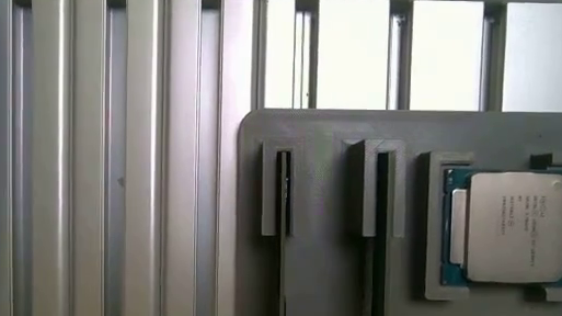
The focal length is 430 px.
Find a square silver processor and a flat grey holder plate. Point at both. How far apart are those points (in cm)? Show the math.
Square silver processor: pixel (513, 226), depth ≈ 16.1 cm
Flat grey holder plate: pixel (321, 280), depth ≈ 17.7 cm
Difference in the image plane ≈ 7.3 cm
Depth difference = 17.7 - 16.1 = 1.6 cm
Distance = sqrt(difference in the image plane^2 + depth difference^2) = sqrt(7.3^2 + 1.6^2) = 7.5 cm
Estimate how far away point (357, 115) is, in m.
0.175
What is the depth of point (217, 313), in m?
0.185
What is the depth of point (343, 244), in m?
0.176
